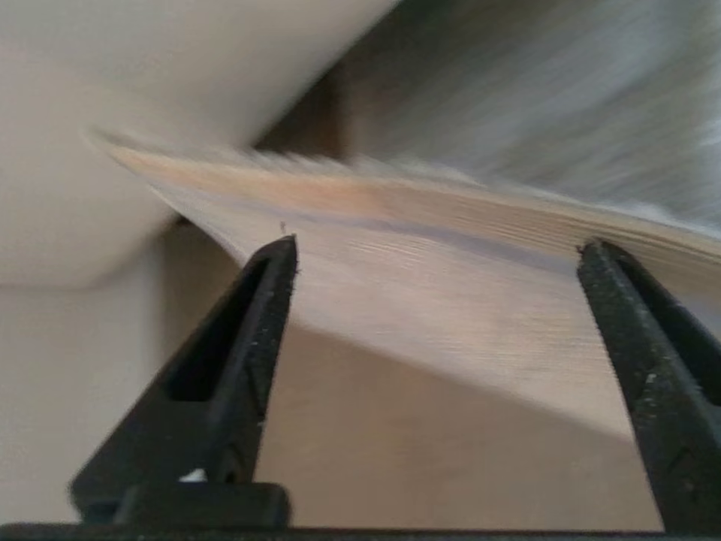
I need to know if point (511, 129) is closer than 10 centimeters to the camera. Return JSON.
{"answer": false}

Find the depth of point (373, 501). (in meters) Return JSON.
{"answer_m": 0.429}

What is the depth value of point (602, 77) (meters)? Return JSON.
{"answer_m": 0.283}

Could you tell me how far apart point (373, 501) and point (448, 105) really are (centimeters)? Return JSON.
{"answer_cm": 34.7}

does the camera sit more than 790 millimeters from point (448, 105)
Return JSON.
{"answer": false}

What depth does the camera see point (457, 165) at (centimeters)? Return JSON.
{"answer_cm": 37.5}

